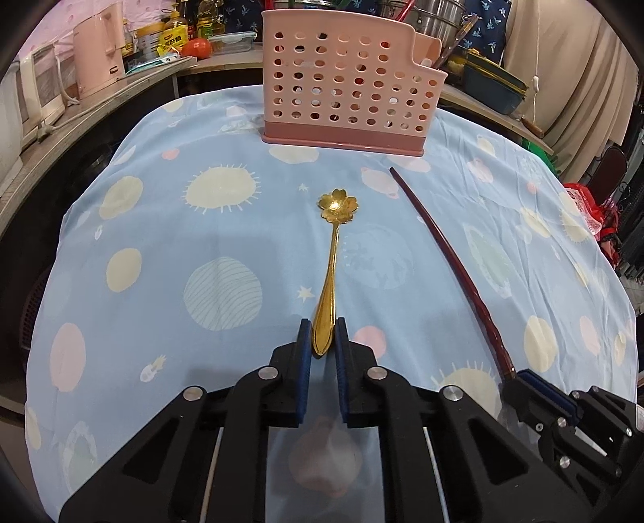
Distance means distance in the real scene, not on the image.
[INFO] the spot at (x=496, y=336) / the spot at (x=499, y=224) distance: 0.124 meters.
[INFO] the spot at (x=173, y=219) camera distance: 0.159 meters.
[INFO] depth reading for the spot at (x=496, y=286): 0.155 meters.
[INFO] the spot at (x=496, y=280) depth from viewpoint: 0.159 meters.
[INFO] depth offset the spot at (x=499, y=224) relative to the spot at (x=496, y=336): 0.067 meters.
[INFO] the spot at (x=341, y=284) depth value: 0.145 meters.
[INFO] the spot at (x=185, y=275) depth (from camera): 0.136 meters.
